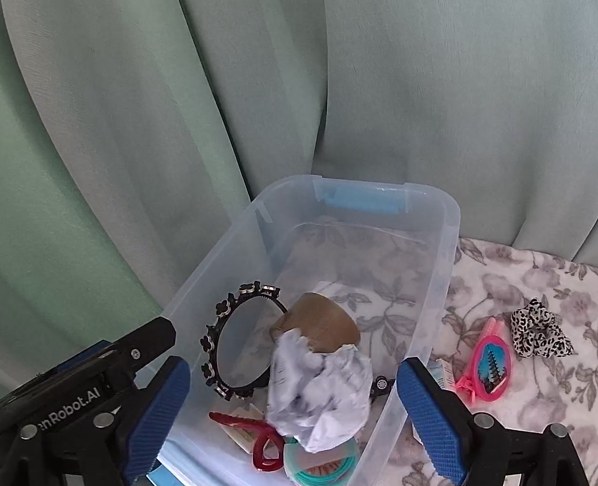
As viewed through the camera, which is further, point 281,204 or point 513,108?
point 281,204

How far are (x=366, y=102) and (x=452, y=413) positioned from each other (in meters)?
0.294

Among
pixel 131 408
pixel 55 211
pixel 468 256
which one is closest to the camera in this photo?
pixel 131 408

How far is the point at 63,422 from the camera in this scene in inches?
2.47

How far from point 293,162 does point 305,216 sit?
0.246 feet

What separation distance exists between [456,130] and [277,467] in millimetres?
377

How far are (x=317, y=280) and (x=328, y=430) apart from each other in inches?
9.57

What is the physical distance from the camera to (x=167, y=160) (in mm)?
276

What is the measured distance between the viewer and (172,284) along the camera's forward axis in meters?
0.295

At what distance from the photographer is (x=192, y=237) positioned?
345mm

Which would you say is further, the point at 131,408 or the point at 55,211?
the point at 55,211

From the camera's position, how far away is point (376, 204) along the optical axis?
290 millimetres

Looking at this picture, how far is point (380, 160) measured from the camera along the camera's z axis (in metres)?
0.342

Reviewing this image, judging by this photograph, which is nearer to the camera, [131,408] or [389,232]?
[131,408]

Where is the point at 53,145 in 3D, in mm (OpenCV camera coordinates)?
(-239, -106, 204)

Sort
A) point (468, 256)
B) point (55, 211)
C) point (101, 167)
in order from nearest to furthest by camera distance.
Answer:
point (101, 167) → point (55, 211) → point (468, 256)

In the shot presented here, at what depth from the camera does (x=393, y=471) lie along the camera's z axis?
214 millimetres

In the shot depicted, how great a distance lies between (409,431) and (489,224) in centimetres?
28.6

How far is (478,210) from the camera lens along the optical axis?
0.340 m

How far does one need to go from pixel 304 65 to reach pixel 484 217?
0.296 meters

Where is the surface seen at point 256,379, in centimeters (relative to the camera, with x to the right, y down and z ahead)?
(-5.0, 15.8, 31.7)

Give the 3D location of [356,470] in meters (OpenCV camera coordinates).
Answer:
(0.030, 0.113, 0.113)

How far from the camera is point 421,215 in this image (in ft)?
0.871
